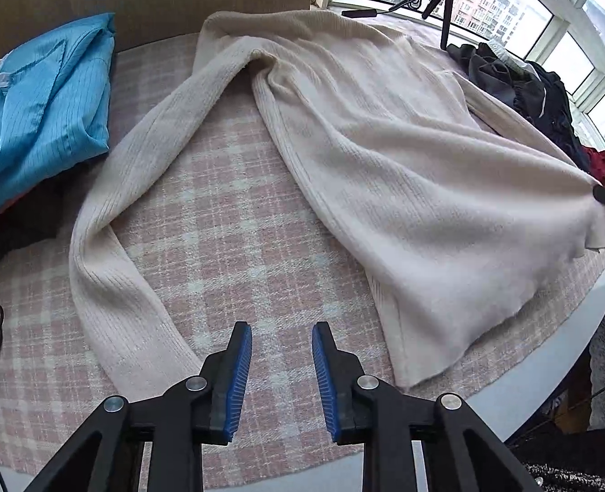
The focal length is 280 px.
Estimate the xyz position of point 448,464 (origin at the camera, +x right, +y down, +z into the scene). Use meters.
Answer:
(0.036, 0.052, 0.045)

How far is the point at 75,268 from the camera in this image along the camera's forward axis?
0.155 m

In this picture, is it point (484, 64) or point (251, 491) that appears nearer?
point (251, 491)

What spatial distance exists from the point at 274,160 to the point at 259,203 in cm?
4.3

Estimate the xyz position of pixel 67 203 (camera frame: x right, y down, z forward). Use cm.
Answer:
(-20.3, -3.9, 17.7)

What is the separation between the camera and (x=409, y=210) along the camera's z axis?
0.204 metres

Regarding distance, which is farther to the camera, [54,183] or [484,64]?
[484,64]

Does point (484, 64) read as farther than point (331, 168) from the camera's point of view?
Yes

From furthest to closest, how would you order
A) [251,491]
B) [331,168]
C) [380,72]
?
1. [380,72]
2. [331,168]
3. [251,491]

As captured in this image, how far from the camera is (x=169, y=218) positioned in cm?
19.1

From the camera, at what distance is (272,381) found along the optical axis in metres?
0.167

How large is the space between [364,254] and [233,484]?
0.191 metres

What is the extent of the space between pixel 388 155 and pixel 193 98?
184mm

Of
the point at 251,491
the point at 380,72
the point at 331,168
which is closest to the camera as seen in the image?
the point at 251,491

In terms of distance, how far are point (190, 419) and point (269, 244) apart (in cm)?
14.8

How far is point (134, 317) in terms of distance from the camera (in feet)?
0.529

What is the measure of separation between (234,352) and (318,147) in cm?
18.5

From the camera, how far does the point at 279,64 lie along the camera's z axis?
10.57 inches

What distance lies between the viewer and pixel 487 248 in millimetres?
202

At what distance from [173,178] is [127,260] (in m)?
0.076

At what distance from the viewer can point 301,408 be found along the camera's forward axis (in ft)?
0.545

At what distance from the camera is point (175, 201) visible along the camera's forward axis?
0.645 ft

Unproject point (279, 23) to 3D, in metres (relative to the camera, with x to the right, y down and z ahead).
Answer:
(-0.025, -0.298, 0.284)
